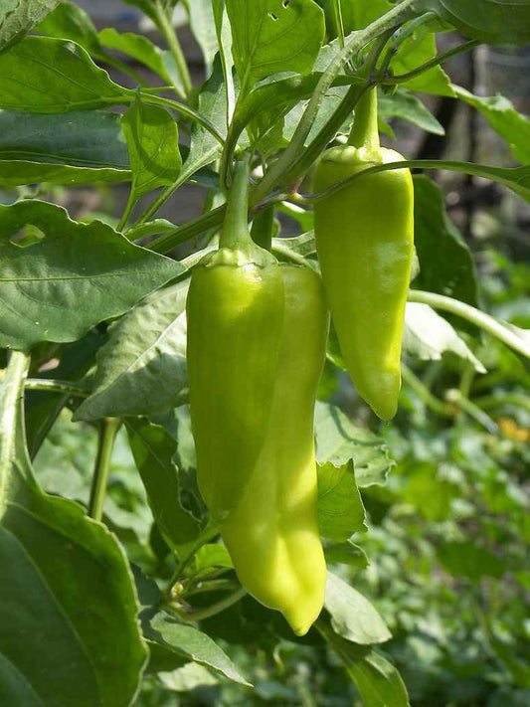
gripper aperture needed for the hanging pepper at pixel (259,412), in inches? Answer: Around 1.6 in across.
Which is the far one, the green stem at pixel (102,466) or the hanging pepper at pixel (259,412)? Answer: The green stem is more distant.
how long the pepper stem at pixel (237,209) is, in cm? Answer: 3.1 cm, roughly.
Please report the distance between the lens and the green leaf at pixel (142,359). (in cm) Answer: Its depth is about 55.2 cm.
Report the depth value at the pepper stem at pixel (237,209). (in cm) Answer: Approximately 48.4 cm.
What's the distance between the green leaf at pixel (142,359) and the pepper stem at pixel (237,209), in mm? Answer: 93 mm or so.
